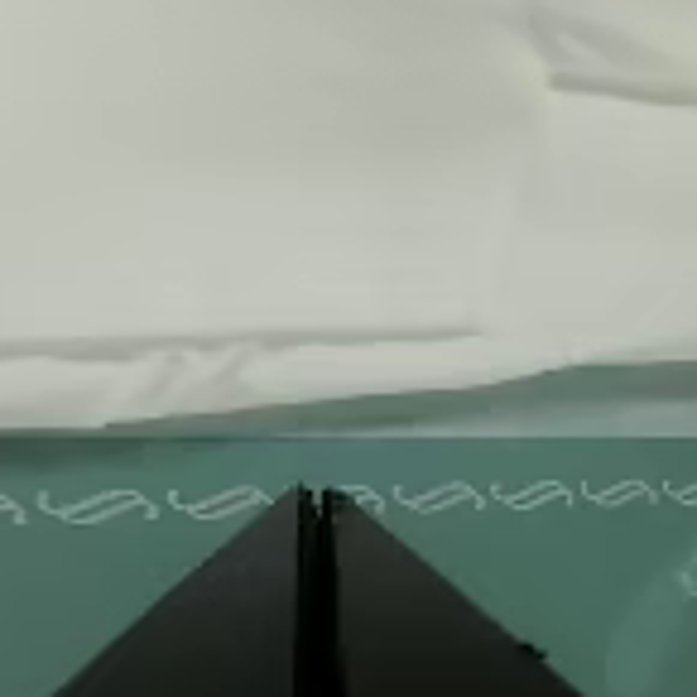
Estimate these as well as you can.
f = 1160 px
### how far between the surface at (98, 286) and the surface at (651, 516)
roughly 20 centimetres

### What's the depth to the surface at (463, 420)?
35 centimetres.

### Give me the direct distance from the surface at (252, 396) to the surface at (449, 502).
About 7 centimetres.

### Find the depth of the surface at (651, 516).
I'd say 39 centimetres.

### From the camera, how far is the surface at (353, 314)?
Roughly 33 centimetres from the viewpoint.

### Along the viewing direction, how far away is the surface at (612, 286)?
Around 38 centimetres.

